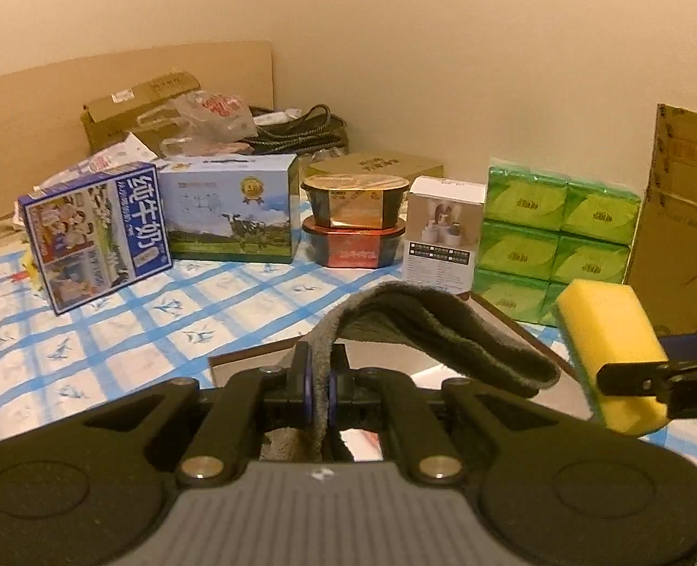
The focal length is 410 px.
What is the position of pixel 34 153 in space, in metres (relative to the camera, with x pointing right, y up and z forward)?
(-1.047, 0.414, 1.004)

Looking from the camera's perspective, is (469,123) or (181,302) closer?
(181,302)

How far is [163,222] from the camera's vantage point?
2.452 feet

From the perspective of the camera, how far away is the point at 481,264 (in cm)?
64.1

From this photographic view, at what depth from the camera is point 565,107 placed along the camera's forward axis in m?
0.94

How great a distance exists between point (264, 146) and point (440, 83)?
0.61 meters

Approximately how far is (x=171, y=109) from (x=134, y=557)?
130.0cm

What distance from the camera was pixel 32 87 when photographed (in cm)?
91.7

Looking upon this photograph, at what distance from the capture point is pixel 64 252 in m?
0.59

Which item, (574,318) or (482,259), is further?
(482,259)

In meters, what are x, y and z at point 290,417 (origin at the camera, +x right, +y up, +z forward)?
(-0.014, -0.034, 0.098)

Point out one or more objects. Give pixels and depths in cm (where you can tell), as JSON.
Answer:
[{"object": "white box", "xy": [443, 233], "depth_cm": 68.0}, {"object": "open brown box", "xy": [247, 361]}, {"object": "folded grey cloth", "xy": [438, 337]}, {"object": "blue-checked cloth", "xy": [117, 337], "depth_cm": 58.1}, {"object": "cow-print box", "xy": [231, 212], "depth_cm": 77.0}, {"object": "blue milk carton box", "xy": [95, 233], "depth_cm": 63.4}]

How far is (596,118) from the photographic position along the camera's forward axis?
891mm

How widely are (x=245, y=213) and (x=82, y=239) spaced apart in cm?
32.2

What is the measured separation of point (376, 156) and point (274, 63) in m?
0.76

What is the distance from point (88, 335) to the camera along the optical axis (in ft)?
1.88

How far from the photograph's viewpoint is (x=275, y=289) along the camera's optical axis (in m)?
0.73

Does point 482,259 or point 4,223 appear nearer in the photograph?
point 482,259
